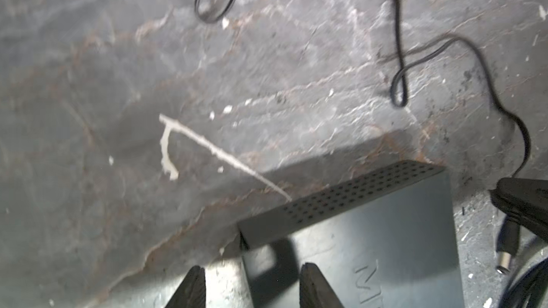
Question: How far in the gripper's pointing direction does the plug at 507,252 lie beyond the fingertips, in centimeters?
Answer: 2.9 centimeters

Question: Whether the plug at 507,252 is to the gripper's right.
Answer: yes

